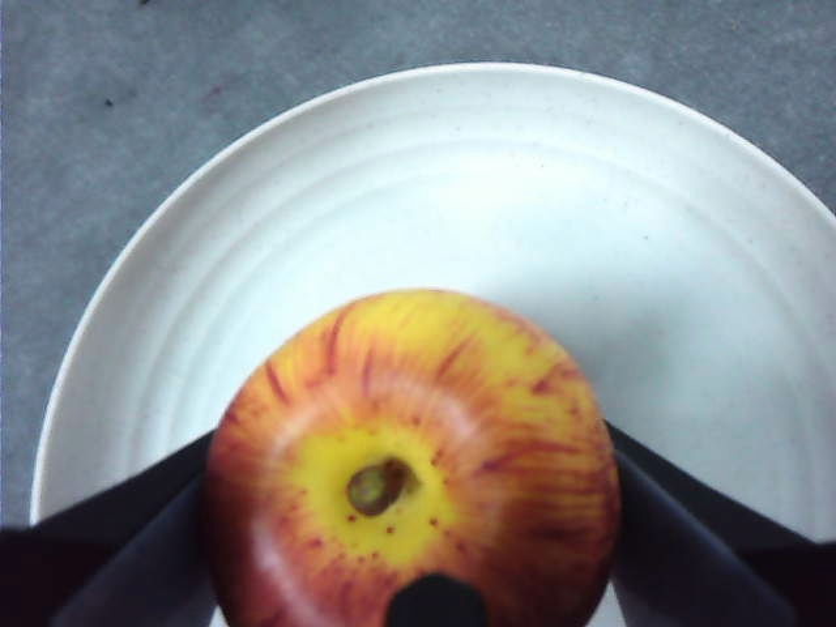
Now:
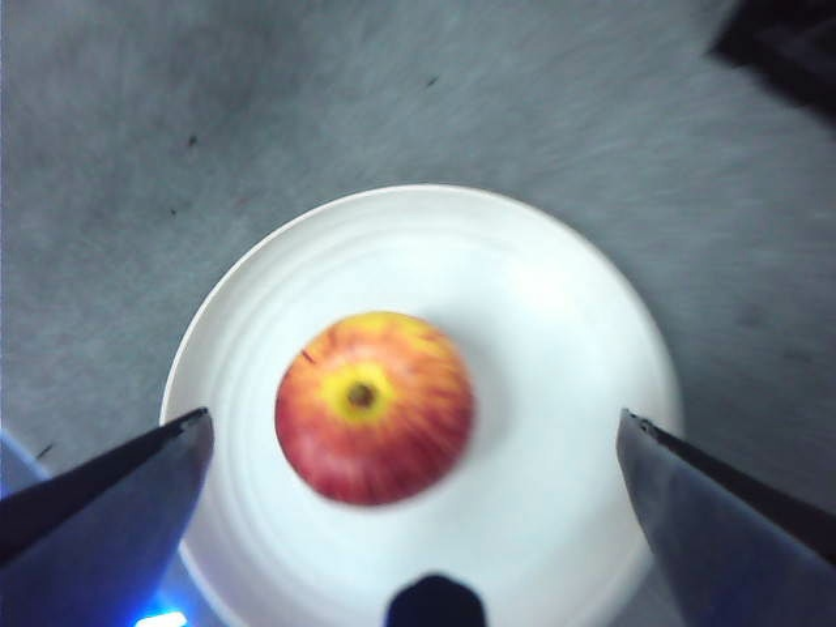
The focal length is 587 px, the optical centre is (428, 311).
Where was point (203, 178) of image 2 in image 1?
[157, 53]
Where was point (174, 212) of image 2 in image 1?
[110, 103]
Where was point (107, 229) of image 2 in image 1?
[8, 125]
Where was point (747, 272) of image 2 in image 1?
out of view
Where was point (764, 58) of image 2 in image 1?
out of view
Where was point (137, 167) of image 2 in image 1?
[62, 35]
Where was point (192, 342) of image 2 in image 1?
[108, 310]
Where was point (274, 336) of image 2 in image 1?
[251, 306]
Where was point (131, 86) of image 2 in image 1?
out of view
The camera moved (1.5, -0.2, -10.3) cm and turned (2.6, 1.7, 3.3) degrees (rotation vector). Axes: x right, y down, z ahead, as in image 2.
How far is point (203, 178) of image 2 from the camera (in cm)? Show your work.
In image 1: (157, 53)
Lens distortion: small
Without the rotation = (157, 53) rotated by (-2.6, -1.7, -3.3) degrees = (127, 97)
Parallax in y = 97 - 178 = -81 px
Pixels from centre = 97 - 311 = -214 px
Depth = (focal length * move down - pixels from centre * move ahead) / parallax = (587 * (-0.2) - (-214) * (-10.3)) / (-81) = (-117.4 - 2204.2) / (-81) = -2321.6 / (-81) = 28.7 cm
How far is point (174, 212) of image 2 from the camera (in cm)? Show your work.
In image 1: (110, 103)
Lens distortion: small
Without the rotation = (110, 103) rotated by (-2.6, -1.7, -3.3) degrees = (81, 148)
Parallax in x = 81 - 174 = -93 px
Pixels from centre = 81 - 428 = -347 px
Depth = (focal length * move right - pixels from centre * move ahead) / parallax = (587 * 1.5 - (-347) * (-10.3)) / (-93) = (880.5 - 3574.1) / (-93) = -2693.6 / (-93) = 29.0 cm
